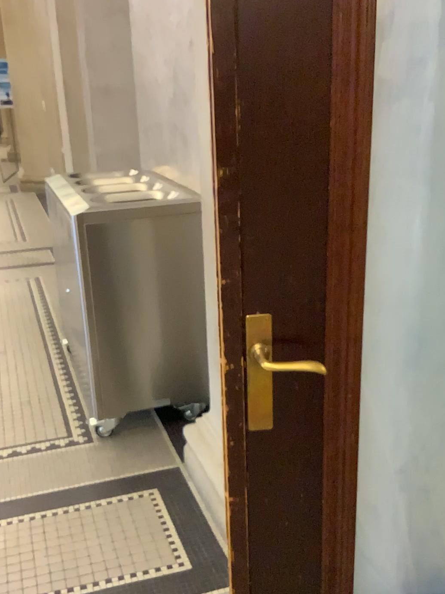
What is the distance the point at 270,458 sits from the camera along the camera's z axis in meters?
1.36

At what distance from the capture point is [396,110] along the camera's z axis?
1543 mm

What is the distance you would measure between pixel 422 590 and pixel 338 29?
140cm

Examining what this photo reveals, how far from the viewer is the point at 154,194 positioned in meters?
2.96

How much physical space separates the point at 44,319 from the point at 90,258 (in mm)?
1871

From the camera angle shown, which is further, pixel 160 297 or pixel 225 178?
pixel 160 297

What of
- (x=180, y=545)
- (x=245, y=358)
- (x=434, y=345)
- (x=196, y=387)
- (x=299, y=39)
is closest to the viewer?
(x=299, y=39)

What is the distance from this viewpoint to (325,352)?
1.30 meters

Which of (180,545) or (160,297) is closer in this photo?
(180,545)

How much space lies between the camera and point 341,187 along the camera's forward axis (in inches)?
47.3

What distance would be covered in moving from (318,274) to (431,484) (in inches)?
29.2

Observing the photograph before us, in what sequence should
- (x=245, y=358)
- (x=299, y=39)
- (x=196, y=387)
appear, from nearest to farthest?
(x=299, y=39) < (x=245, y=358) < (x=196, y=387)

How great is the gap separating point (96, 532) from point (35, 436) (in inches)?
31.3

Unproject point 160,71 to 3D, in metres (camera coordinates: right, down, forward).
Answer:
(-0.29, -1.07, 3.34)

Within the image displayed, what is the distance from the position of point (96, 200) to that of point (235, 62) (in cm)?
181

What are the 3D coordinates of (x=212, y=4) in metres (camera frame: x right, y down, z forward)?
(-0.02, -0.45, 1.09)

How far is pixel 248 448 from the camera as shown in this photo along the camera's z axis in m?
1.34

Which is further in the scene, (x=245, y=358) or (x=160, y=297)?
(x=160, y=297)

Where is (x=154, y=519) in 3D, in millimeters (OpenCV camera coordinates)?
(-244, 800, 2447)

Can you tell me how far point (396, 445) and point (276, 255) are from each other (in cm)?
72

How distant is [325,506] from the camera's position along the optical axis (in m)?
1.39

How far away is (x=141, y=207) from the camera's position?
276cm

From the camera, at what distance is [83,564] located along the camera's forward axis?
2.22 meters
